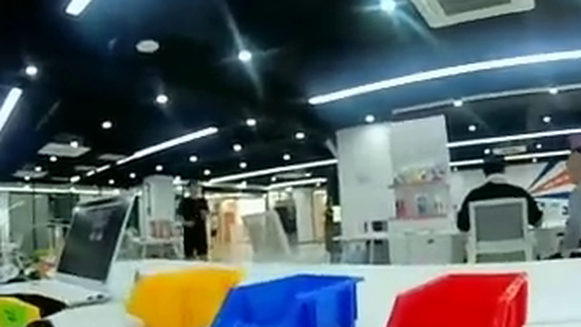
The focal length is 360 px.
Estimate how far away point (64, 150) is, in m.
4.696
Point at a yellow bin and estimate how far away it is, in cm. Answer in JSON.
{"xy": [174, 303], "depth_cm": 48.7}
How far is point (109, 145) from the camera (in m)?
5.002
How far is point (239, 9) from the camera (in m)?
2.719
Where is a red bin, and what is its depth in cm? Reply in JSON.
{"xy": [456, 326], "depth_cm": 38.9}
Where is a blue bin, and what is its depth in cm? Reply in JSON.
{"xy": [291, 317], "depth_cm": 36.3}
